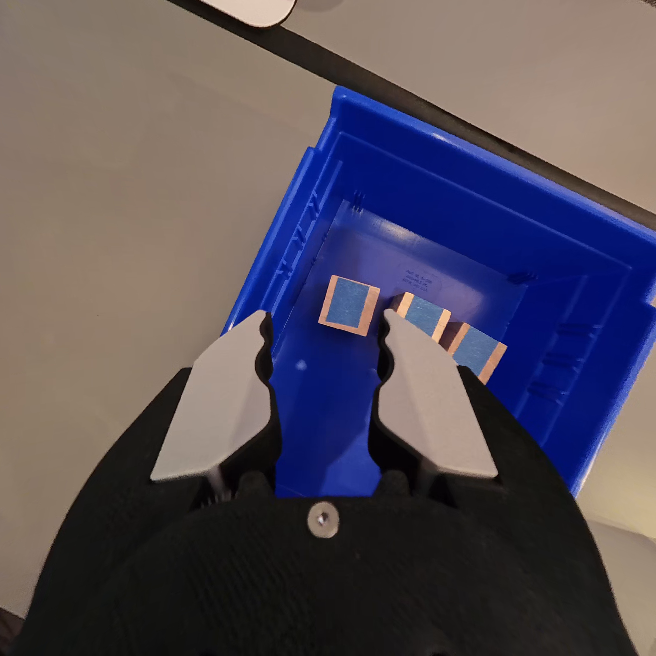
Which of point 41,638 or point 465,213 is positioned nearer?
point 41,638

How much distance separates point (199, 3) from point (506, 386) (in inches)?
16.56

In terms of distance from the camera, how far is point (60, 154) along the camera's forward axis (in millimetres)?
247

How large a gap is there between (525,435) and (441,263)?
0.203 meters

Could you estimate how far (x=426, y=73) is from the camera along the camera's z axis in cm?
24.3

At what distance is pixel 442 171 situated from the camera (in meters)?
0.165

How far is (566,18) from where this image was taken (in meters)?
0.240

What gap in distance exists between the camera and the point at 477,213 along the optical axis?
0.186 meters

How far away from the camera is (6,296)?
9.94 inches

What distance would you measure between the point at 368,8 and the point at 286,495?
441mm

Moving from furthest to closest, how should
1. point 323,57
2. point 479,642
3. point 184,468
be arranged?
point 323,57
point 184,468
point 479,642

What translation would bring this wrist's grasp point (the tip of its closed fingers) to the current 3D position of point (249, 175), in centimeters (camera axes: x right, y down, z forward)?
(-7.0, -13.2, 10.2)

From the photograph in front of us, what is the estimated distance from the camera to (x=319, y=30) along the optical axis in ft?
0.795

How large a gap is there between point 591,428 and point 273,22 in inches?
15.18

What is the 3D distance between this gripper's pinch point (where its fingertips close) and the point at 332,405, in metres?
0.133

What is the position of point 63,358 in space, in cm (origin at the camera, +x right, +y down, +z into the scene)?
(-24.5, 2.9, 25.5)

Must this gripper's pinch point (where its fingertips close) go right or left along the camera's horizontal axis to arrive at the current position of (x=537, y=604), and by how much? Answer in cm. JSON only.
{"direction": "right", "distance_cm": 3.2}

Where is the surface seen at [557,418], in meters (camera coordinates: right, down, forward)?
(0.145, 0.057, 0.174)

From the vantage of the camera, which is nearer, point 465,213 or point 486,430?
point 486,430

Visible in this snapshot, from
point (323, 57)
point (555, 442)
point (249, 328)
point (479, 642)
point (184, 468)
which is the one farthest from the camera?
point (323, 57)

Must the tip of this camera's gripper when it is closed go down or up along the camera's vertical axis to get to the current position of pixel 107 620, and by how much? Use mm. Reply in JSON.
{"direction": "down", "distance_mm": 48}

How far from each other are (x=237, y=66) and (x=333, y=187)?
15.9cm

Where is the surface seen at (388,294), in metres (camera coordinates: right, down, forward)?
(0.055, -0.030, 0.248)

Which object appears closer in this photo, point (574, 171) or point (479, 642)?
point (479, 642)

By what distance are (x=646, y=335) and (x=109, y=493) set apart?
240mm

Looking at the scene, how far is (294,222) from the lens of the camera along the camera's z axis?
16.7 centimetres

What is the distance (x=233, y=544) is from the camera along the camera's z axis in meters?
0.047
